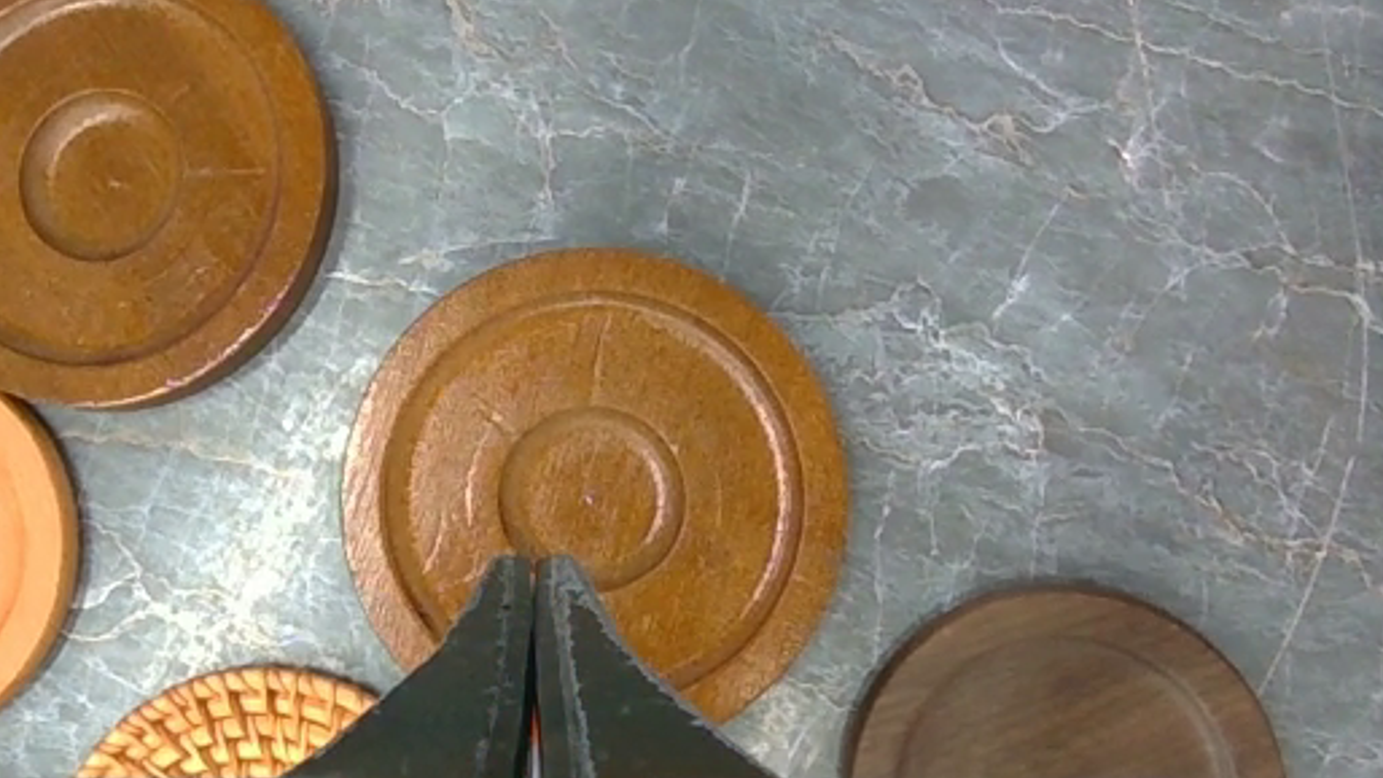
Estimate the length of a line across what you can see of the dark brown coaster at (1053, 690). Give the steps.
Actual span ≈ 7.7 cm
Opposite edges: (872, 683), (1254, 697)
Span in the image = √((1254 − 872)² + (697 − 683)²) = 382 px
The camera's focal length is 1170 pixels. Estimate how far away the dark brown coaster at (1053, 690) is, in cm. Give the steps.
Depth = focal length × actual span ÷ span in the image = 1170 × 7.7 ÷ 382 = 23.6 cm
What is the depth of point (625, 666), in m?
0.10
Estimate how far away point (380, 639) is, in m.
0.26
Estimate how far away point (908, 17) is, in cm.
26.1
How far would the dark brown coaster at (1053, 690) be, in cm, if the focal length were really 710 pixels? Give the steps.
Depth = focal length × actual span ÷ span in the image = 710 × 7.7 ÷ 382 = 14.3 cm
